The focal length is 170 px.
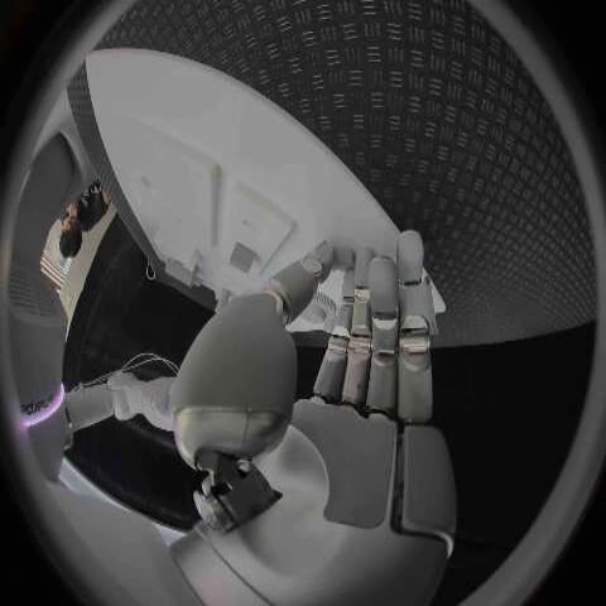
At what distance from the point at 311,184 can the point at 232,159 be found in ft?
0.177

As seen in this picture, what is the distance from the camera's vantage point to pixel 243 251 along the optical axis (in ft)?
0.501

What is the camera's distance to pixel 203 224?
0.146m

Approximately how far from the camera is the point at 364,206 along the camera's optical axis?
96 millimetres

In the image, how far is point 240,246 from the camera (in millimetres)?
152

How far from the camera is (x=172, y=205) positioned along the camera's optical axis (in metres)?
0.130

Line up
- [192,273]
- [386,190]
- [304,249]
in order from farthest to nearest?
[192,273] → [304,249] → [386,190]

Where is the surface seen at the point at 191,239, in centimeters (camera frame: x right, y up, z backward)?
(-14.3, 6.3, -18.2)

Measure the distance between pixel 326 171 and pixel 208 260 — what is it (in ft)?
0.699

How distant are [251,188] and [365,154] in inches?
3.00

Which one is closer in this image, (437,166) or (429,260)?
(437,166)

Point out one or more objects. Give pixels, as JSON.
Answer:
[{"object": "board", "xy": [164, 140]}]

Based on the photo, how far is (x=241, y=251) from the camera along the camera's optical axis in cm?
15.2

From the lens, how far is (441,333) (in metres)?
0.192

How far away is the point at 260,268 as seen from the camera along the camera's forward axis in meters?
0.184

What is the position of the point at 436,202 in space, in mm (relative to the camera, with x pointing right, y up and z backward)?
(77, 47, -76)

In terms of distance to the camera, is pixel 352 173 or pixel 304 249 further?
pixel 304 249
